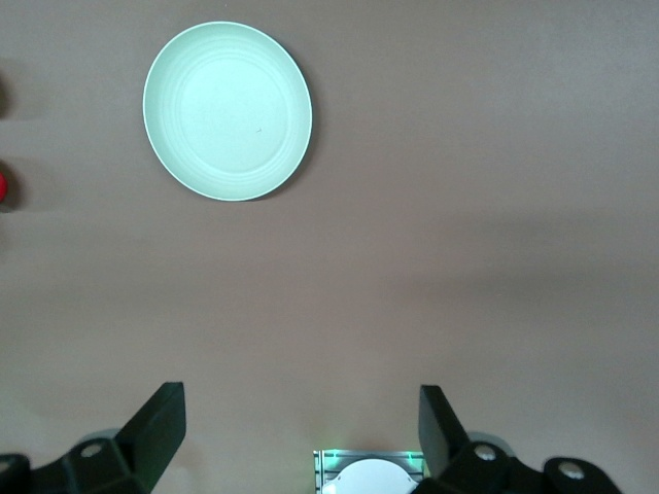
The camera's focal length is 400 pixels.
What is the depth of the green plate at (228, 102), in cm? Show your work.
True span ≈ 22.8 cm
Opposite edges: (227, 22), (227, 200)
Span in the image = 200 − 22 = 178 px
Depth = focal length × true span ÷ span in the image = 400 × 22.8 ÷ 178 = 51.2 cm
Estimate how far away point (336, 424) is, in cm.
69.3
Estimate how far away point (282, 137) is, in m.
0.546
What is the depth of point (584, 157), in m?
0.543
